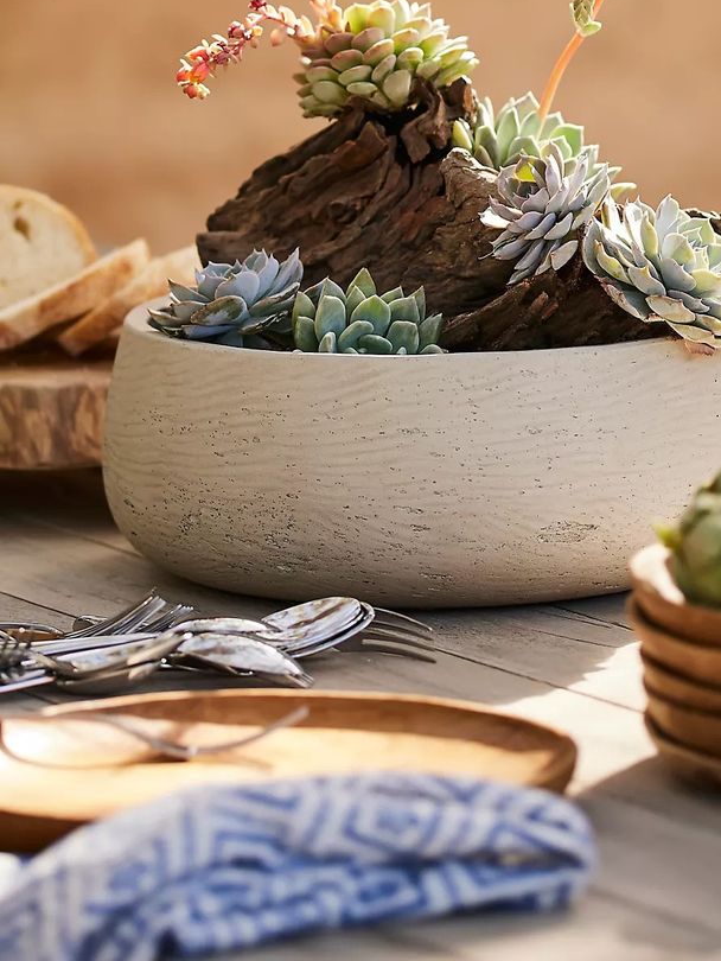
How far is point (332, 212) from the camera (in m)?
2.035
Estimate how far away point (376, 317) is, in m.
1.918
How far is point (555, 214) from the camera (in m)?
1.919
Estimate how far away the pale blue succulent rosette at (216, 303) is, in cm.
194.8
